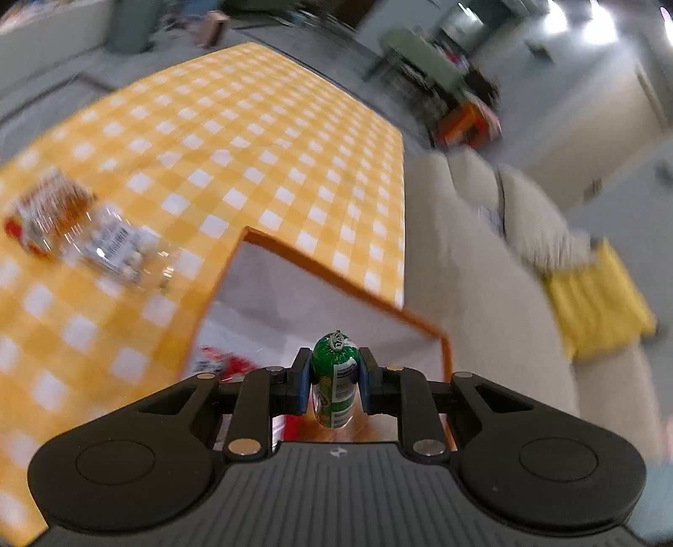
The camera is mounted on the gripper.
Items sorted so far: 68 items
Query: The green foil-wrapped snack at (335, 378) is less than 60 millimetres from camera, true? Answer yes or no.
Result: No
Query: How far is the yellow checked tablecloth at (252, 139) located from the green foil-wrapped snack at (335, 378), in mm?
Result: 464
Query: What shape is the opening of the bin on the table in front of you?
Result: The bin's opening is rectangular.
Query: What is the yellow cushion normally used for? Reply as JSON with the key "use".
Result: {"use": "supporting or resting against while sitting"}
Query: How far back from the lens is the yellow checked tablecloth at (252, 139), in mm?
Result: 470
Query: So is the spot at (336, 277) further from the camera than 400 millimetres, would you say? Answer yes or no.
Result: No
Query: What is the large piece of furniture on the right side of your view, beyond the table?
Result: It is a light-coloured sofa.
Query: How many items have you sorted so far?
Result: 68 items
